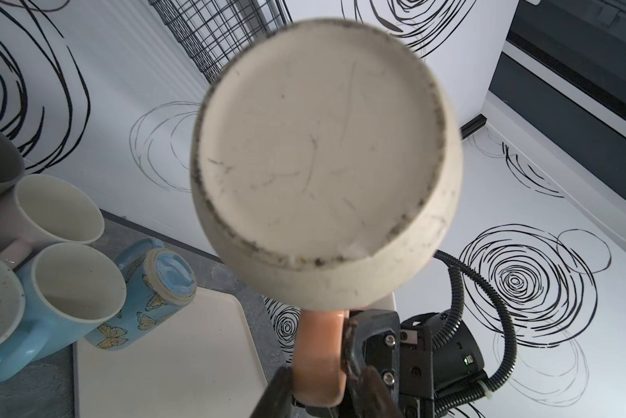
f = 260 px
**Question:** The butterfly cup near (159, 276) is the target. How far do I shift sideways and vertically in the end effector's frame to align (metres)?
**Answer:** It's 0.206 metres left and 0.109 metres down.

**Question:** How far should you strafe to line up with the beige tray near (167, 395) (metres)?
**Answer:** For the beige tray near (167, 395): 0.230 metres left.

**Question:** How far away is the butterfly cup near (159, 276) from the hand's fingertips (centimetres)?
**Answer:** The butterfly cup near (159, 276) is 31.3 centimetres away.

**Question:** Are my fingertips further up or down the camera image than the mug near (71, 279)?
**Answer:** The fingertips are further down in the camera image.

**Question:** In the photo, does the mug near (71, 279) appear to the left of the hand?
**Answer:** Yes

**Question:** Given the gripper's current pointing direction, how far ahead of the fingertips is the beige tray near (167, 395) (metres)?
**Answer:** About 0.181 metres along the axis.

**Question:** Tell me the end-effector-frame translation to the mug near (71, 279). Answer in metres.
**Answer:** In the end effector's own frame, reaching the mug near (71, 279) takes a move of 0.272 metres left, 0.084 metres down and 0.170 metres forward.

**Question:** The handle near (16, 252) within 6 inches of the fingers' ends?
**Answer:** No

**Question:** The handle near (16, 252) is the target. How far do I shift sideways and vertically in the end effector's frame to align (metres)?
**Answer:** It's 0.271 metres left and 0.033 metres down in the gripper's frame.

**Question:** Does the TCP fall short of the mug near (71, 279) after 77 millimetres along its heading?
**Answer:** Yes

